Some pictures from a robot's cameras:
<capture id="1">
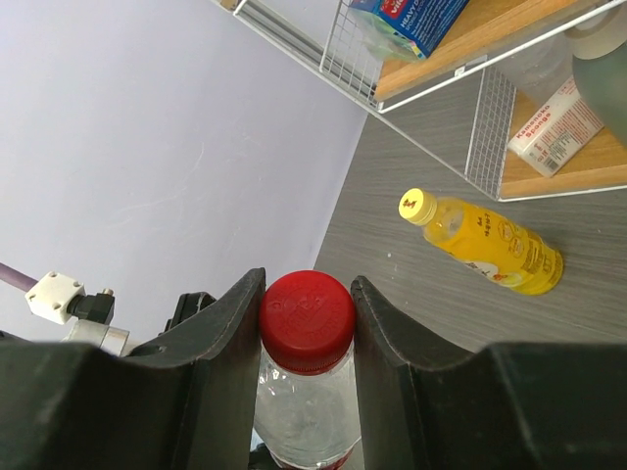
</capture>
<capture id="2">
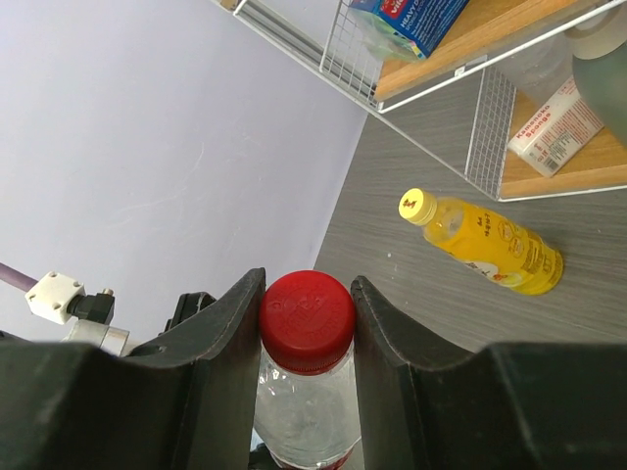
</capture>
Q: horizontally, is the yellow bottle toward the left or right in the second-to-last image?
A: right
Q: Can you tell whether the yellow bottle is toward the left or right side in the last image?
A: right
